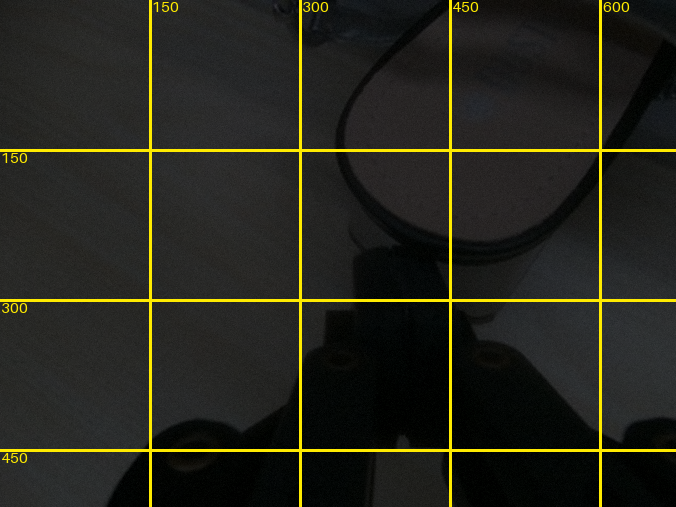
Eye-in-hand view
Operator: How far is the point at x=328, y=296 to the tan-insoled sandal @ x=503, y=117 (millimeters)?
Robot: 87
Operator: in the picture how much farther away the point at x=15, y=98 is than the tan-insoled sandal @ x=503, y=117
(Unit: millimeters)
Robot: 104
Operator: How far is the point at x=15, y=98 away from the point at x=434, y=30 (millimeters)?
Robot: 183
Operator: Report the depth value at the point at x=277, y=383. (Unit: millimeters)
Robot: 156
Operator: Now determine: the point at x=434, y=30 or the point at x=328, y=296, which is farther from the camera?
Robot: point at x=328, y=296
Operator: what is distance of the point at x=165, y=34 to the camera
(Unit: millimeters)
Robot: 192
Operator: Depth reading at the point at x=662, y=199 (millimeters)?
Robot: 148
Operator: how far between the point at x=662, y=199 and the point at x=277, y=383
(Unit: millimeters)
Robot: 142
